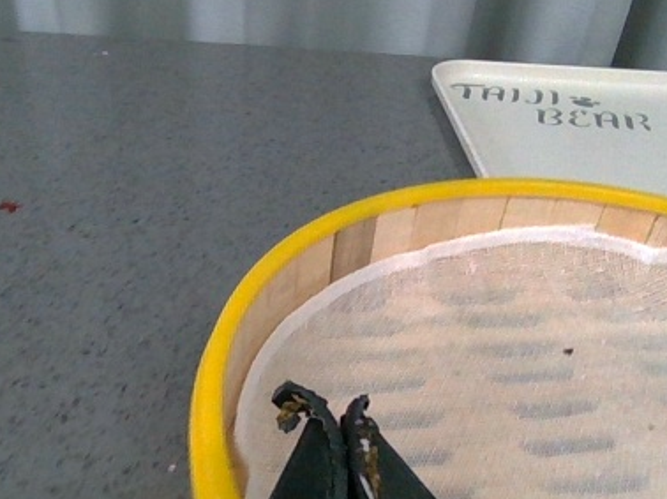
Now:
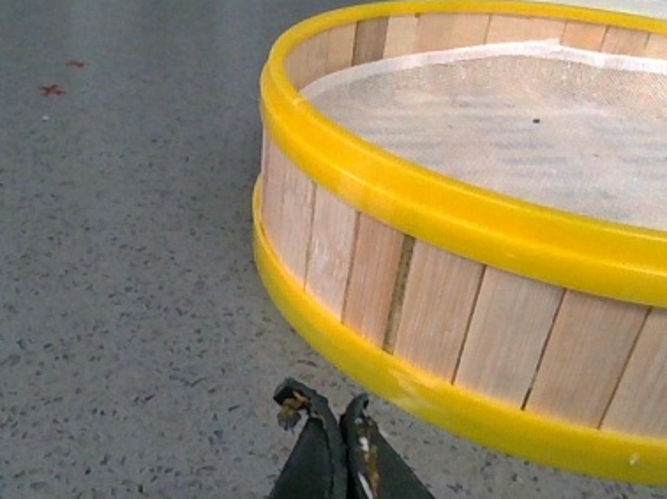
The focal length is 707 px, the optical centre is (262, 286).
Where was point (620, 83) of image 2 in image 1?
out of view
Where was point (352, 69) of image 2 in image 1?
[330, 288]
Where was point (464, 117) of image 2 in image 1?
[476, 347]
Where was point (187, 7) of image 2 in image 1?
[152, 93]
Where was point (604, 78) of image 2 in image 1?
[652, 275]
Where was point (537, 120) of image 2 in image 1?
[569, 350]
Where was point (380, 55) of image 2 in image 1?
[366, 260]
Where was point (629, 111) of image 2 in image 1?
out of view
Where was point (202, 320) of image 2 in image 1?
out of view
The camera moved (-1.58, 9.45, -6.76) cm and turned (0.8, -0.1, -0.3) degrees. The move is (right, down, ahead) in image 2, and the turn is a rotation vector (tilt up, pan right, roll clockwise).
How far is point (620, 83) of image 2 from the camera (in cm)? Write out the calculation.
Match in image 1: out of view, so can't triangulate
Estimated depth ≈ 31.3 cm
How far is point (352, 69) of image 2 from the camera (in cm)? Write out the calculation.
Match in image 1: (330, 288)
Lens distortion: small
With the camera's turn undone = (330, 288) rotated by (-0.8, 0.1, 0.3) degrees = (331, 298)
Shift in y = 298 - 69 = 229 px
Pixels from centre = 298 - 286 = 12 px
Depth = (focal length · move down - pixels from centre · move ahead) / shift = (707 · 9.45 - 12 · (-6.76)) / 229 = (6681.15 - (-81.12)) / 229 = 6762.27 / 229 = 29.5 cm
